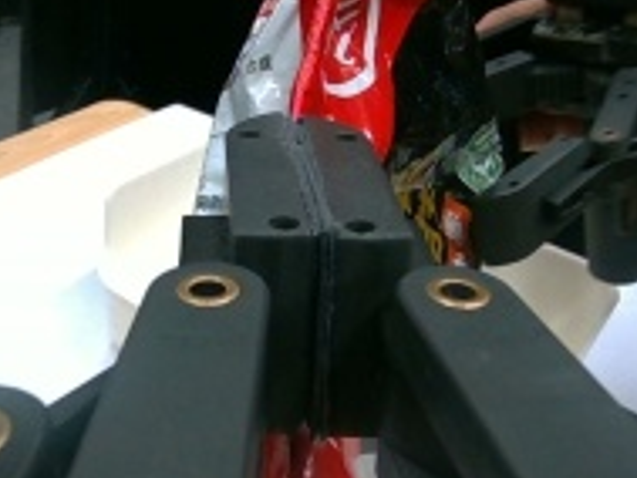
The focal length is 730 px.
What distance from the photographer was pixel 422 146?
167mm

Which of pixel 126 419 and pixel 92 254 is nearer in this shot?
pixel 126 419

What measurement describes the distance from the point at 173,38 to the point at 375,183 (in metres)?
1.451

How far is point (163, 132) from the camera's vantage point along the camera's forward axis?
638mm

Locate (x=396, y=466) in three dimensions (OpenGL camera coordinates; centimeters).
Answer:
(0.9, -2.6, -8.5)

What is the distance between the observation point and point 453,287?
0.265 ft

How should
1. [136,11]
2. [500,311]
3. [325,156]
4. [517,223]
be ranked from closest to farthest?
[500,311], [325,156], [517,223], [136,11]

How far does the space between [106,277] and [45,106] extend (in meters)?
1.335

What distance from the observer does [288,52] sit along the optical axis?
130mm

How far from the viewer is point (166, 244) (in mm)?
421

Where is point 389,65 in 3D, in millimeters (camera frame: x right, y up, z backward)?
(13, 34, -143)

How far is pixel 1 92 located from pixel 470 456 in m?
2.326

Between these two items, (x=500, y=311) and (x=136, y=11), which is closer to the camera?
(x=500, y=311)

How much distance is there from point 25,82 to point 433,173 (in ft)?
5.059

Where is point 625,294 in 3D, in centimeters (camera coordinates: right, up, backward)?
(21.3, -3.8, -53.8)

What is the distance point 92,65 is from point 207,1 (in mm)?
307

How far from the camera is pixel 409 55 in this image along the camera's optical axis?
150 millimetres

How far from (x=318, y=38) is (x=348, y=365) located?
6.5 cm

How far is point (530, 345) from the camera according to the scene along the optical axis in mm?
70

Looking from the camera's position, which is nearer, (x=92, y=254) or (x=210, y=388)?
(x=210, y=388)

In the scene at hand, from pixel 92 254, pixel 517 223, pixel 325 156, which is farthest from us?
pixel 92 254

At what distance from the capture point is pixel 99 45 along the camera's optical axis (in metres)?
1.462

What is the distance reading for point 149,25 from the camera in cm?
147.5
